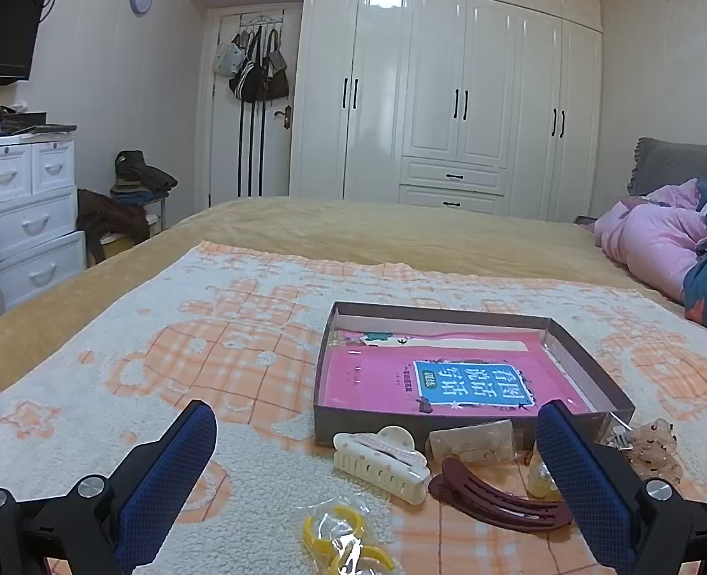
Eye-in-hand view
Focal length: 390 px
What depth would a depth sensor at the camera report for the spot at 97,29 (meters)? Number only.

1.48

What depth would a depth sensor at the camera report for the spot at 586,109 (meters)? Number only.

2.49

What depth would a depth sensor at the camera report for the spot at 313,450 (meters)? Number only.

0.30

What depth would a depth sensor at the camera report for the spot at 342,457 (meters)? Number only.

0.27

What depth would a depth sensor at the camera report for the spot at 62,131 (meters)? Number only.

1.15

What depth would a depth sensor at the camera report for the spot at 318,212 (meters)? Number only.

1.43

